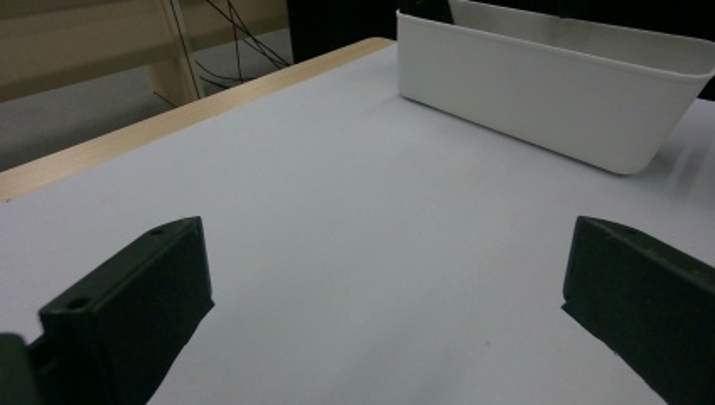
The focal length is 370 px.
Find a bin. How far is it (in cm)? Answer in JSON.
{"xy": [548, 93], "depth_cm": 32.4}
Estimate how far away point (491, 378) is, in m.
0.19
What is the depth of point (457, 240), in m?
0.27
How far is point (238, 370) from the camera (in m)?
0.20
